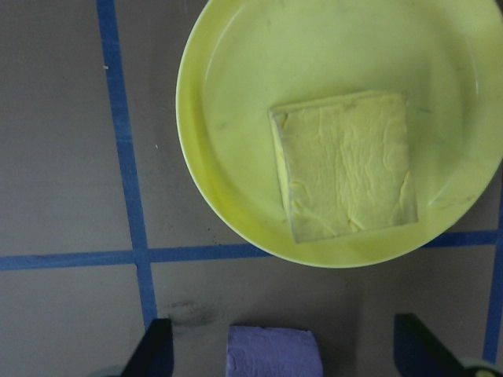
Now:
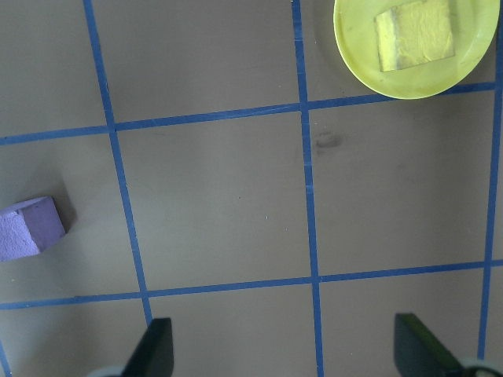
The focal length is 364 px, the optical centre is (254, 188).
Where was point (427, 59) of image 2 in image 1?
[355, 225]
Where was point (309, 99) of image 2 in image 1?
[150, 244]
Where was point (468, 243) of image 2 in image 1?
out of view
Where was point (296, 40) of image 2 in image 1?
[118, 139]
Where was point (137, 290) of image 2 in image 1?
out of view
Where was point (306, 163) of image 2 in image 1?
hidden
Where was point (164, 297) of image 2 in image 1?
out of view
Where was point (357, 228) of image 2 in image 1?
out of view
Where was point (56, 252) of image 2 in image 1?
out of view
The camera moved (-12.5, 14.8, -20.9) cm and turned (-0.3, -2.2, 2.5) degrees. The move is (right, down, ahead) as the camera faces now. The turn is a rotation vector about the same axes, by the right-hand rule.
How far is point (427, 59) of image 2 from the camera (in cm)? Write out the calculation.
In image 1: (355, 225)
Lens distortion: small
Corrected for the turn = (355, 225) rotated by (0.3, 2.2, -2.5) degrees = (372, 219)
Parallax in y = 219 - 59 = 160 px
Pixels from centre = 219 - 188 = 31 px
Depth = (focal length · move down - pixels from centre · move ahead) / parallax = (364 · 14.8 - 31 · (-20.9)) / 160 = (5387.2 - (-647.9)) / 160 = 6035.1 / 160 = 37.7 cm
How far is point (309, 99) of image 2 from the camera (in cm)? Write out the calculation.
In image 1: (150, 244)
Lens distortion: small
Corrected for the turn = (150, 244) rotated by (0.3, 2.2, -2.5) degrees = (167, 246)
Parallax in y = 246 - 99 = 147 px
Pixels from centre = 246 - 188 = 58 px
Depth = (focal length · move down - pixels from centre · move ahead) / parallax = (364 · 14.8 - 58 · (-20.9)) / 147 = (5387.2 - (-1212.2)) / 147 = 6599.4 / 147 = 44.9 cm
